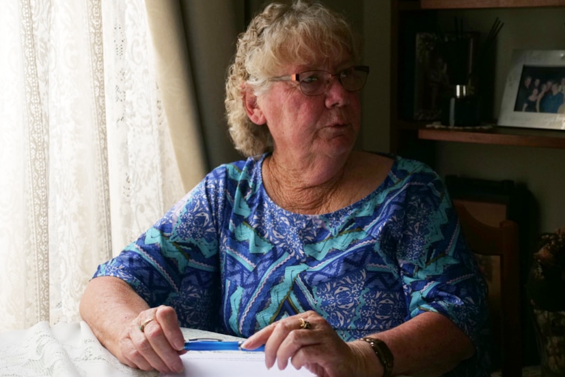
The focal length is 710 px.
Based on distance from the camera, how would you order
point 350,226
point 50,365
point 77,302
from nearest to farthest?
1. point 50,365
2. point 350,226
3. point 77,302

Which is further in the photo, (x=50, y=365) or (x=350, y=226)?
(x=350, y=226)

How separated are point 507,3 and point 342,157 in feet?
3.13

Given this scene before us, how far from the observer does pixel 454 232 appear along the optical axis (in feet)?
5.01

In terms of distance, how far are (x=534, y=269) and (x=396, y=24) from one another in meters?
1.09

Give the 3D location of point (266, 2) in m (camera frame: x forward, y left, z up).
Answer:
(2.32, 0.05, 0.61)

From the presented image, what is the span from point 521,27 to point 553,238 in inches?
40.8

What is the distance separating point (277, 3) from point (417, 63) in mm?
966

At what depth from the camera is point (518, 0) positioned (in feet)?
7.15

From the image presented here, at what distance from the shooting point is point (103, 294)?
145 centimetres

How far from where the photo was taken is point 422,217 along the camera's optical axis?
1.53 m

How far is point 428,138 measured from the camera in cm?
244

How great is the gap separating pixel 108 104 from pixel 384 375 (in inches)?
43.5

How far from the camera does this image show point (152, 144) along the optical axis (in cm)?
203

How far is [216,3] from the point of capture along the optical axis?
6.73ft

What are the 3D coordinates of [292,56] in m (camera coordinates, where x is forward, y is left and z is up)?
(1.61, -0.02, 0.30)

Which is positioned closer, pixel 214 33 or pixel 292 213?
pixel 292 213

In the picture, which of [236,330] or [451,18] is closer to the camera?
[236,330]

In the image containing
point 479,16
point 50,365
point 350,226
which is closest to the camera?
point 50,365

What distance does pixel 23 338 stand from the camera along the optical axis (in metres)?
1.31

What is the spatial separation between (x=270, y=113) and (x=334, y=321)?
1.65ft

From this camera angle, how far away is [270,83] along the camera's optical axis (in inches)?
64.9

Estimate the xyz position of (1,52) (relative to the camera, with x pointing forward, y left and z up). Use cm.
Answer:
(168, 66, 32)
